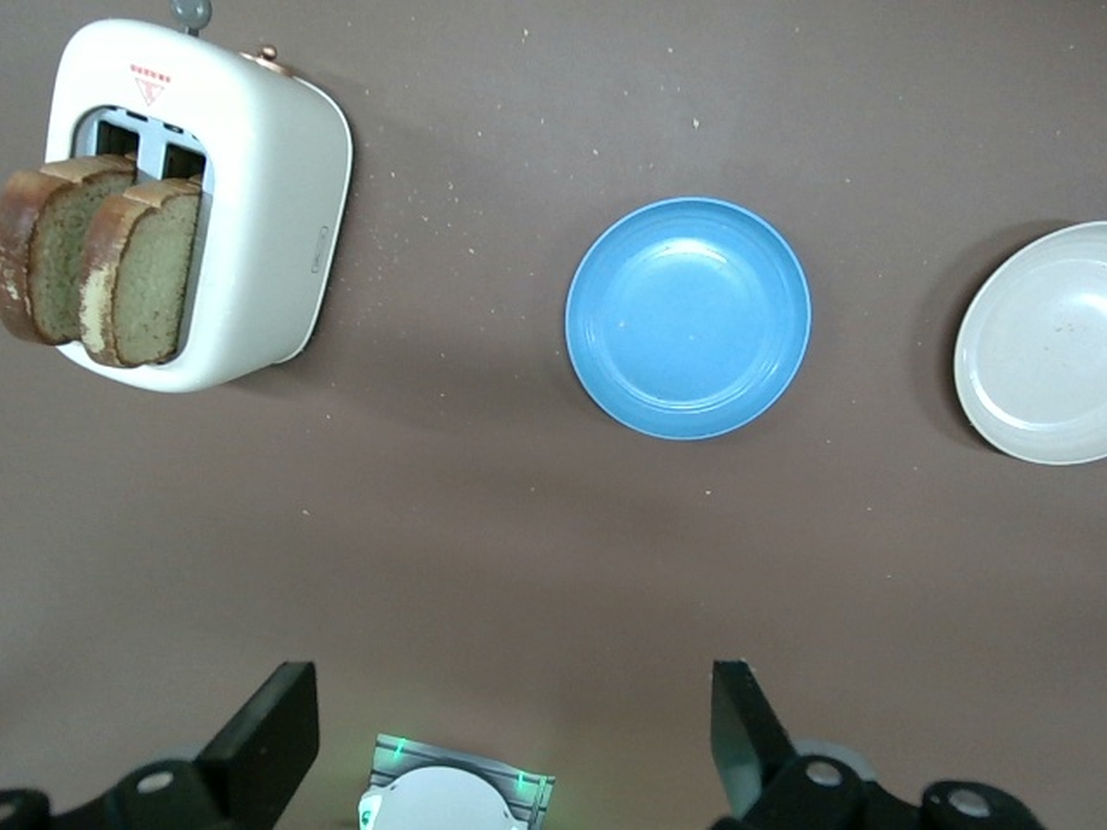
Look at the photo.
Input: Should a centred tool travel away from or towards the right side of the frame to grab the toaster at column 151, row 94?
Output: Away from.
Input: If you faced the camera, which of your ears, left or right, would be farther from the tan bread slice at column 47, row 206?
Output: Left.
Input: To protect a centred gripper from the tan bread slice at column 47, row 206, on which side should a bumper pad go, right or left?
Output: Left.
